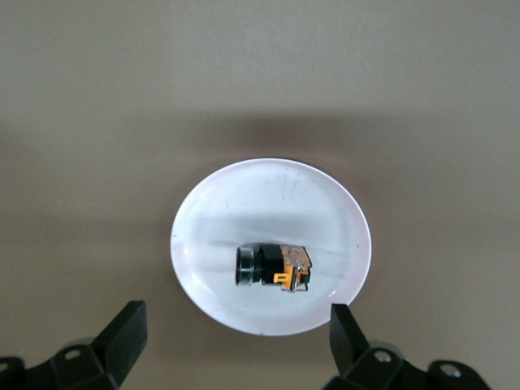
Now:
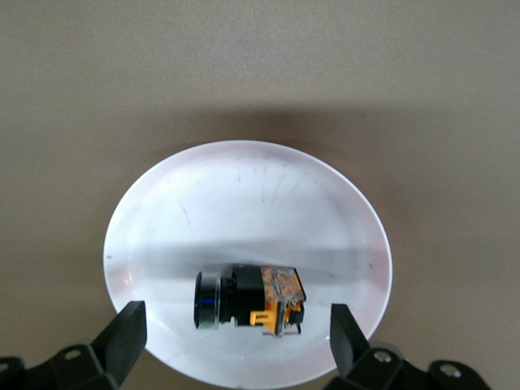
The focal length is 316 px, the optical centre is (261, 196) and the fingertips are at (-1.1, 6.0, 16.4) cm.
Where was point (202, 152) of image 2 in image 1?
[243, 165]
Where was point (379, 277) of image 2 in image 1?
[362, 254]
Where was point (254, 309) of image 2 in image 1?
[276, 272]
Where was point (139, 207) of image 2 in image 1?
[196, 201]
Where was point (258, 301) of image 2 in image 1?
[279, 266]
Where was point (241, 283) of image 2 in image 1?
[267, 255]
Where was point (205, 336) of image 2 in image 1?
[239, 295]
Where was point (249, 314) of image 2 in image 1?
[273, 275]
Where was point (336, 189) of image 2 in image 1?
[335, 192]
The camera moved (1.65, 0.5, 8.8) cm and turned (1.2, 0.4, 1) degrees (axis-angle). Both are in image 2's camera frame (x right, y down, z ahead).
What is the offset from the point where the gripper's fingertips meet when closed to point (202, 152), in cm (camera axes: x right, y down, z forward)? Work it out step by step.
In image 1: (243, 165)
Lens distortion: small
Corrected for the turn = (243, 165) rotated by (-1.2, -0.4, -1) degrees = (240, 172)
Disparity in x = 240 - 202 = 38 px
Pixels from centre = 240 - 261 = -21 px
Depth = (focal length * move right - pixels from centre * move ahead) / disparity = (316 * 1.65 - (-21) * 8.8) / 38 = (521.4 - (-184.8)) / 38 = 706.2 / 38 = 18.6 cm
Right of the camera = (x - centre x) * depth / focal length = (202 - 261) * 18.6 / 316 = -3.5 cm
Down from the camera = (y - centre y) * depth / focal length = (152 - 196) * 18.6 / 316 = -2.6 cm
From the fingertips = (right, down, depth) - fingertips = (-3.5, -2.6, 18.6) - (-1.1, 6.0, 16.4) = (-2.4, -8.6, 2.2) cm
If I closed now, would that point be between the fingertips? no
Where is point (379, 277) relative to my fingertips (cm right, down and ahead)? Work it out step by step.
In image 1: (362, 254)
Lens distortion: small
Corrected for the turn = (362, 254) rotated by (-1.2, -0.4, -1) degrees = (361, 259)
Disparity in x = 361 - 379 = -18 px
Pixels from centre = 361 - 261 = 100 px
Depth = (focal length * move right - pixels from centre * move ahead) / disparity = (316 * 1.65 - 100 * 8.8) / (-18) = (521.4 - 880) / (-18) = -358.6 / (-18) = 19.9 cm
Right of the camera = (x - centre x) * depth / focal length = (379 - 261) * 19.9 / 316 = 7.4 cm
Down from the camera = (y - centre y) * depth / focal length = (277 - 196) * 19.9 / 316 = 5.1 cm
From the fingertips = (right, down, depth) - fingertips = (7.4, 5.1, 19.9) - (-1.1, 6.0, 16.4) = (8.5, -0.9, 3.5) cm
If I closed now, would that point be between the fingertips? no
